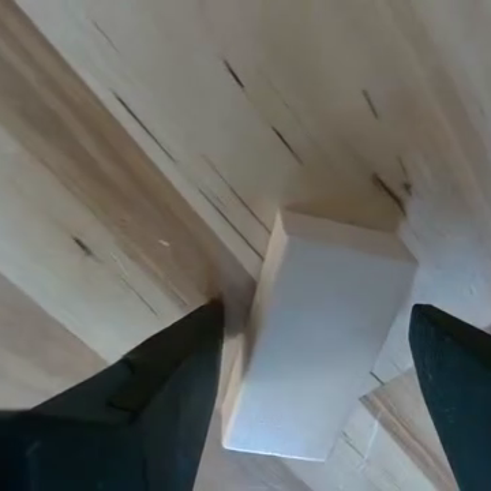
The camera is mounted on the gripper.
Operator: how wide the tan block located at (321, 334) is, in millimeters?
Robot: Width-wise, the tan block located at (321, 334) comes in at 29 mm.
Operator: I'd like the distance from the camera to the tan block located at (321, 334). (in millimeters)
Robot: Seen from the camera, the tan block located at (321, 334) lies at a depth of 93 mm.
